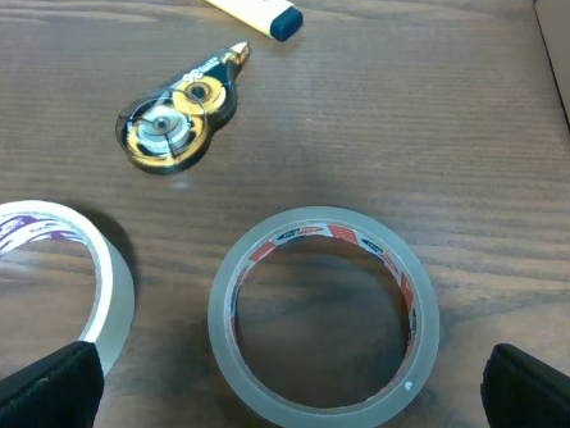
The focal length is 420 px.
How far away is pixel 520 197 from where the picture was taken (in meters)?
0.20

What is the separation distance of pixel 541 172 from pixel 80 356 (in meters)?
0.22

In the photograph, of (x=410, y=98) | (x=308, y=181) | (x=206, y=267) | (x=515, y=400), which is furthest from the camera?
(x=410, y=98)

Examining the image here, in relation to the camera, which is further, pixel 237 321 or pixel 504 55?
pixel 504 55

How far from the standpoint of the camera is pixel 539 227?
0.20 m

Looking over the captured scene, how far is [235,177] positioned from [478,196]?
12.3cm

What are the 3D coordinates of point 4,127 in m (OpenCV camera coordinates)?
(-0.160, -0.049, 0.238)

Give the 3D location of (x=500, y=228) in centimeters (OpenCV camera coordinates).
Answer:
(10.3, 0.7, 19.7)

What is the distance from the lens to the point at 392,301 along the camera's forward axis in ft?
0.60

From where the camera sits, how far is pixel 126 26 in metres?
0.28

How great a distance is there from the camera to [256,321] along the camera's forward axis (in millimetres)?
180

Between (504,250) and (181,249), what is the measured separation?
0.495 ft

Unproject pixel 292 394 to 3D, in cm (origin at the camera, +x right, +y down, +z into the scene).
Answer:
(0.3, 7.2, 16.5)

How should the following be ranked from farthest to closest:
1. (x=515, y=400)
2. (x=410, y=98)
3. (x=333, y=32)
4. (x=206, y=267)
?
(x=333, y=32), (x=410, y=98), (x=206, y=267), (x=515, y=400)

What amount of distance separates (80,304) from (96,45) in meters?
0.17

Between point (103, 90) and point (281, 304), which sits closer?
point (281, 304)

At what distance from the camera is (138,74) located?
0.831 feet

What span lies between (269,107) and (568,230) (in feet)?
0.54

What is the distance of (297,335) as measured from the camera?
176mm

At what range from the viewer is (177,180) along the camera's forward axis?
0.710ft

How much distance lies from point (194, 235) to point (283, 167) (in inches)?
2.27

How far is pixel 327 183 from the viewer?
0.695 ft

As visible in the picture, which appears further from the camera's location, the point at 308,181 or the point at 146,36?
the point at 146,36
